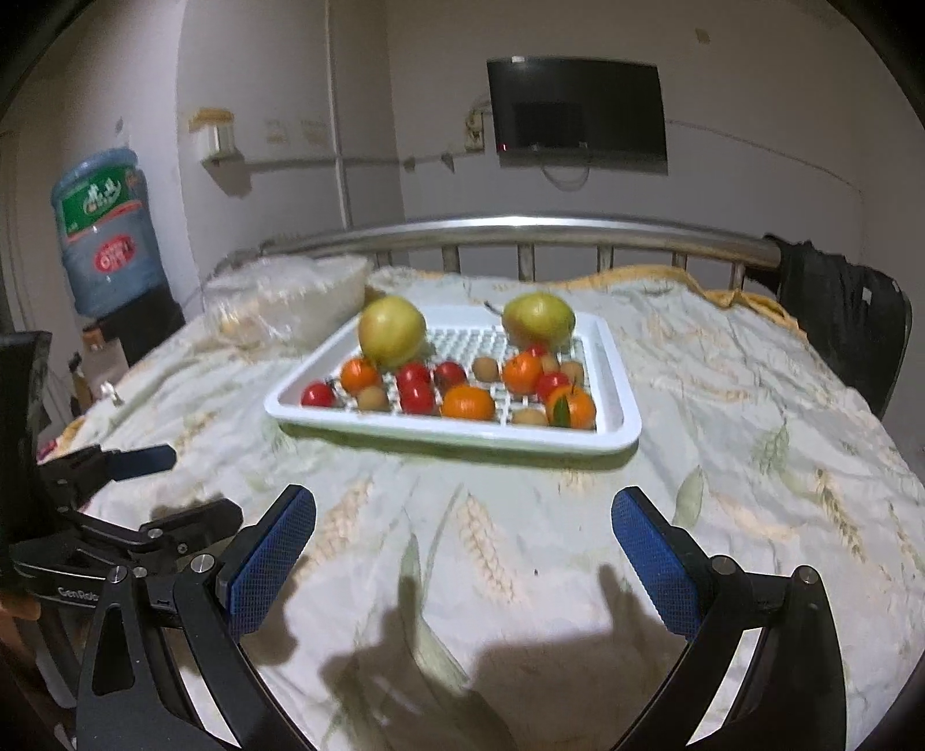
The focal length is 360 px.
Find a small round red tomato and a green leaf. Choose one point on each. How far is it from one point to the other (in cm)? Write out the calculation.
Small round red tomato: pixel (415, 397), depth ≈ 28.5 cm
Green leaf: pixel (688, 499), depth ≈ 19.9 cm
Offset in the image plane ≈ 20.5 cm
Depth offset = 28.5 - 19.9 = 8.6 cm
Straight-line distance = √(offset in the image plane² + depth offset²) = √(20.5² + 8.6²) = 22.2 cm
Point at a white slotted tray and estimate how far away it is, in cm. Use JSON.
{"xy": [461, 332], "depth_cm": 44.6}
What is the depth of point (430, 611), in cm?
16.1
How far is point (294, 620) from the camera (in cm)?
15.0
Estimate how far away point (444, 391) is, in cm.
31.7
